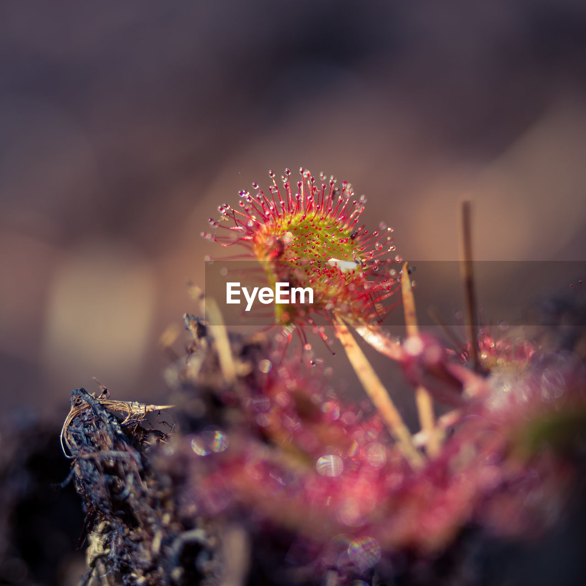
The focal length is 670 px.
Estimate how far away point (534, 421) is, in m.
0.043
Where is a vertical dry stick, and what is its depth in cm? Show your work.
Location: (420, 391)
Opposite edges: (404, 264), (432, 456)
Span in the image = sqrt((432 - 404)**2 + (456 - 264)**2) = 194 px
Physical span ~ 1.5 cm
Depth = focal length * physical span / span in the image = 670 * 1.5 / 194 = 5.2 cm
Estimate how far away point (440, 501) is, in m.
0.044
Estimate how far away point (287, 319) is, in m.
0.064
